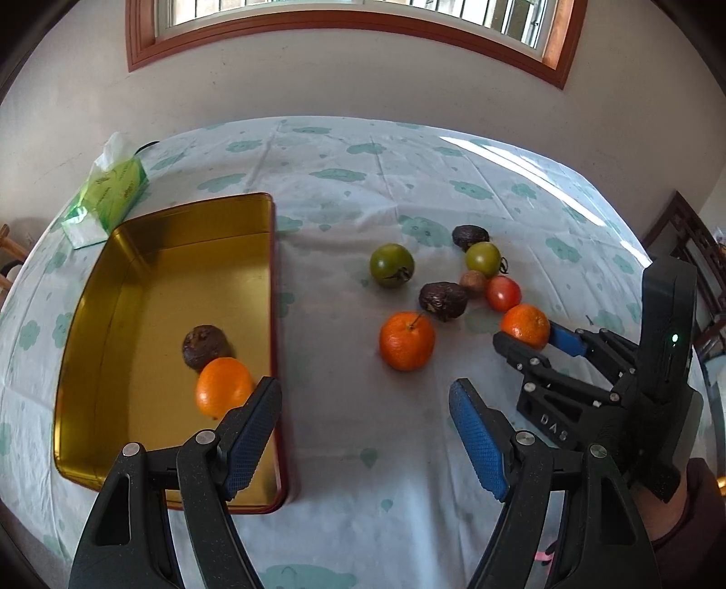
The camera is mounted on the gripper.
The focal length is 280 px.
depth from camera for the spot at [390, 340]
Answer in mm.
Answer: 177 millimetres
Tell me: the spot at [525, 147] or the spot at [561, 172], which is nearer the camera?
Answer: the spot at [561, 172]
For this image, determine the depth of the spot at [394, 84]. Answer in mm.
Answer: 663 millimetres
Give me the direct distance from the spot at [390, 340] to the spot at [561, 172]. Answer in mm.
Answer: 672 millimetres
How far from the camera would you say the spot at [447, 311] is? Answer in mm.
Answer: 202 millimetres
Under 90 millimetres from the camera, the spot at [305, 315]?
Answer: no
